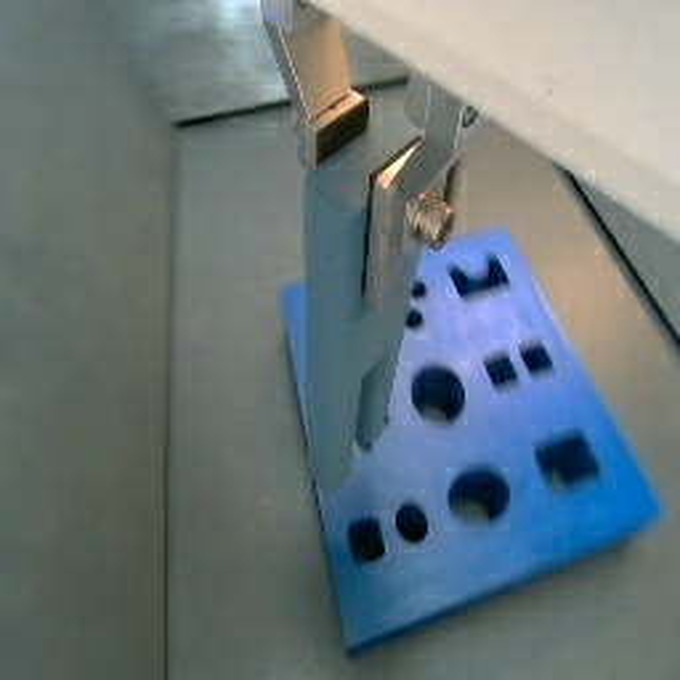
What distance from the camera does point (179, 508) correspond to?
345mm

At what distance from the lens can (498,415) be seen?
321 millimetres

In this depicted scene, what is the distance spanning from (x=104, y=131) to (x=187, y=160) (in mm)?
110

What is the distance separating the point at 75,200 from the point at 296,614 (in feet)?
1.137

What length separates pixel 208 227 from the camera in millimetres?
498

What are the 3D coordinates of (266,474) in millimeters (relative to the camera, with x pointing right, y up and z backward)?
(-56, -85, -357)

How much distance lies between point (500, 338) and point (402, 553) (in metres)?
0.164

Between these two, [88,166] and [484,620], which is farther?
[88,166]

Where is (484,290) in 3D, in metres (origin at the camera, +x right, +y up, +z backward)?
(0.148, 0.038, -0.404)

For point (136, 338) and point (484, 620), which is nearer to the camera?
point (484, 620)

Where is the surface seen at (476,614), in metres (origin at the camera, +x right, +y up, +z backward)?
(0.106, -0.150, -0.303)

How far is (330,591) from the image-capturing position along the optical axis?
0.314m

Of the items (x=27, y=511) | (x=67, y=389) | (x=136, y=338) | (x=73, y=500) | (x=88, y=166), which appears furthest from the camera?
(x=88, y=166)

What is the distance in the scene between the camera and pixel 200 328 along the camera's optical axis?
0.429 metres

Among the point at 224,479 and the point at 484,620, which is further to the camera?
the point at 224,479

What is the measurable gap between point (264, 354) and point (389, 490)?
17.3 cm

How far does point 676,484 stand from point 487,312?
0.608 ft

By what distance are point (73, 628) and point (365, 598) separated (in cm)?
18.4

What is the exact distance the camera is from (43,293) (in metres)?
0.333

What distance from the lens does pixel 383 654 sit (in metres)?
0.294

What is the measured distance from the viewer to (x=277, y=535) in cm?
33.4

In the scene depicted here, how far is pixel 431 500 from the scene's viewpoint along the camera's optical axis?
293 mm

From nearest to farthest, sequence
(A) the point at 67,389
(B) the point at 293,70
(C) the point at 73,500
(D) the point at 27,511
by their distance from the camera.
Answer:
(B) the point at 293,70
(D) the point at 27,511
(C) the point at 73,500
(A) the point at 67,389
